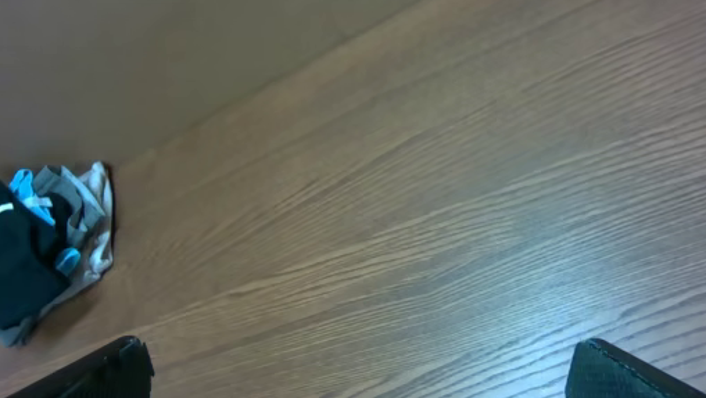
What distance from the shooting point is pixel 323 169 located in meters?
0.64

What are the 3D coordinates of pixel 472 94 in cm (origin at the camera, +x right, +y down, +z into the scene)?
(15.4, -13.5, 57.8)

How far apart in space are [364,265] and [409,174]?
129 mm

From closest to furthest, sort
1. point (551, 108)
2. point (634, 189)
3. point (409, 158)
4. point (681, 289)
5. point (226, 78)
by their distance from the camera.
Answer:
point (681, 289) → point (634, 189) → point (551, 108) → point (409, 158) → point (226, 78)

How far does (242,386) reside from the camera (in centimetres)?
54.2

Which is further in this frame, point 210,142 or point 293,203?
point 210,142

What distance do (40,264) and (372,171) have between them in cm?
52.3

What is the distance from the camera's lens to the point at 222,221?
69.4cm

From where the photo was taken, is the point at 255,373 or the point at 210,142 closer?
the point at 255,373

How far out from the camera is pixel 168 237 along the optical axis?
738 mm

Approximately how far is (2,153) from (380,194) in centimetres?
75.0

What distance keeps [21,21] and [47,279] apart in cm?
37.9

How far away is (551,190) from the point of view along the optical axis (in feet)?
1.54

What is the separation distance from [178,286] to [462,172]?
17.53 inches

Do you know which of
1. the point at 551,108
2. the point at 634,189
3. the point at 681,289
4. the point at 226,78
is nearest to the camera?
the point at 681,289

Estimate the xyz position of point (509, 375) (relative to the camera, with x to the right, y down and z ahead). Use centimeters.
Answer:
(14.4, 16.2, 41.0)

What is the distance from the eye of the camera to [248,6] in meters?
0.68

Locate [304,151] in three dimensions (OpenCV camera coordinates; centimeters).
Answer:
(-7.3, -7.1, 67.8)

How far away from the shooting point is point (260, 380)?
0.53 meters

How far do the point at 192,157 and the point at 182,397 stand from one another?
411 millimetres

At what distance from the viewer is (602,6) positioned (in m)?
0.55

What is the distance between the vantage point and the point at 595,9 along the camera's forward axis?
21.56 inches

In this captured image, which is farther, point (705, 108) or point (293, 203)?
point (293, 203)
